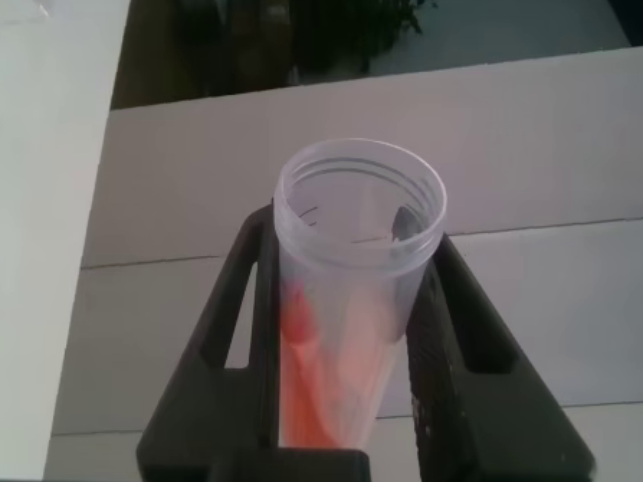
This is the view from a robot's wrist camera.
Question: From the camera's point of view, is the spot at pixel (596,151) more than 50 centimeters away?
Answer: Yes.

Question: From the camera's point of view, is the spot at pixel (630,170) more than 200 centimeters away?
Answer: No.

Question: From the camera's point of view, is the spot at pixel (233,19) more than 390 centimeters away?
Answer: No.

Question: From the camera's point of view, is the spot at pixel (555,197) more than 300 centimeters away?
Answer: No.

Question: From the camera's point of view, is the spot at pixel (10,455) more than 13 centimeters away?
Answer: Yes.

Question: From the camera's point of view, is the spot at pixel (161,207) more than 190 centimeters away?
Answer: No.

